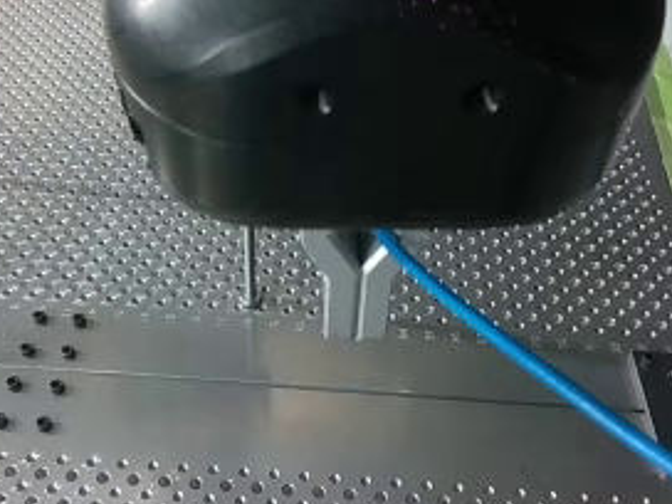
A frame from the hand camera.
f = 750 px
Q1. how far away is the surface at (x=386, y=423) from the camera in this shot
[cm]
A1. 52.0 cm

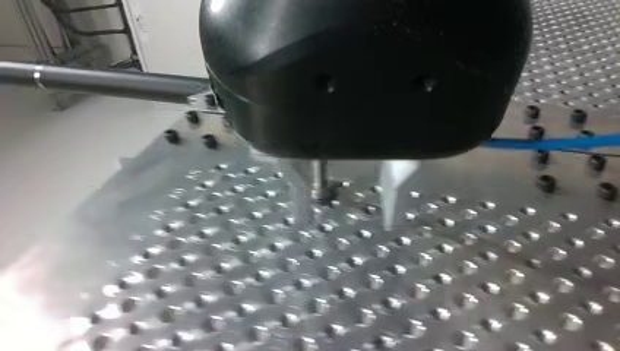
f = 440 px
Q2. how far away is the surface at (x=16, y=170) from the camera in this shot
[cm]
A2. 160.5 cm

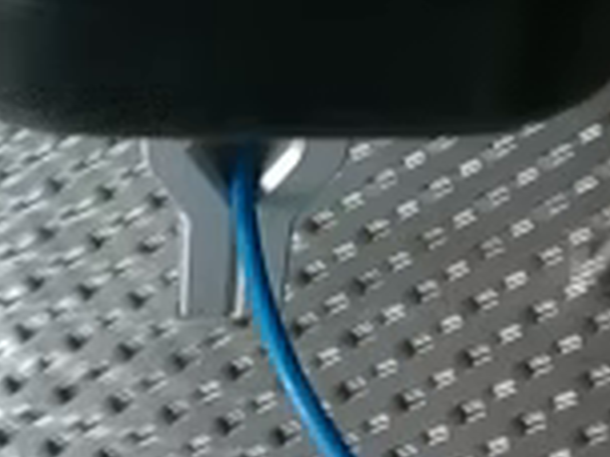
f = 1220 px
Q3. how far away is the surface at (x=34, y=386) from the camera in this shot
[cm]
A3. 43.6 cm

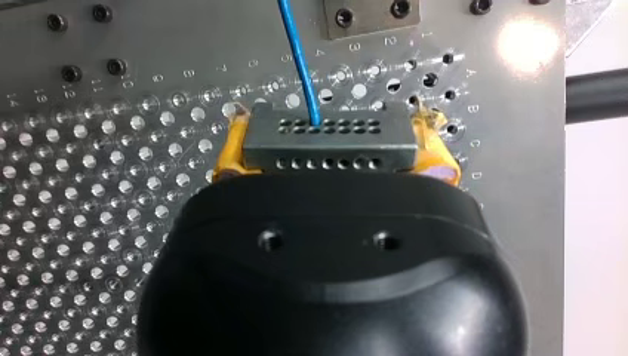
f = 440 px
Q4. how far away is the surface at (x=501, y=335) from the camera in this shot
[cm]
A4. 7.5 cm

